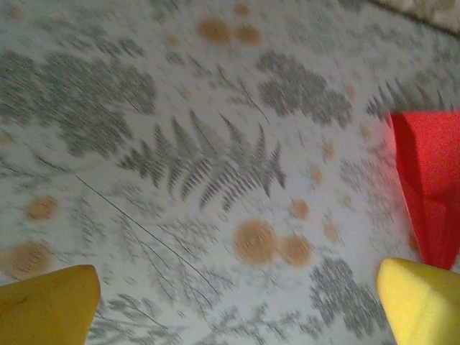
Compared with the jaws, is the red paper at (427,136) on the left or the right? right
How far must you still advance to be level with the red paper? 235mm
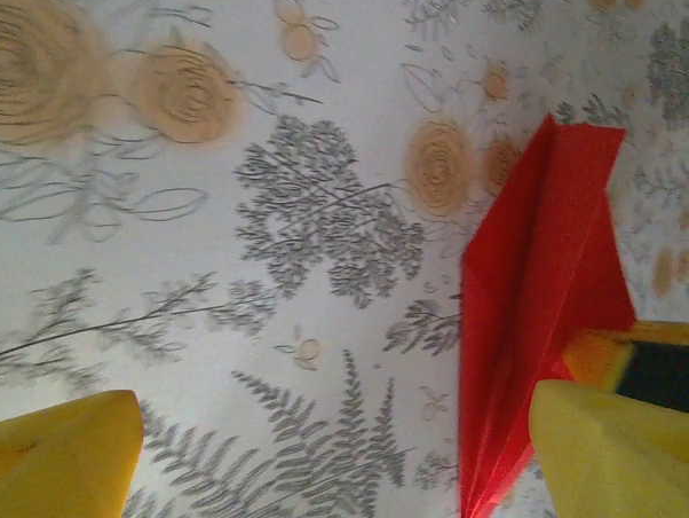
Compared with the jaws, is the red paper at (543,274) on the left or the right? right
How far must you still advance to be level with the red paper? 109mm
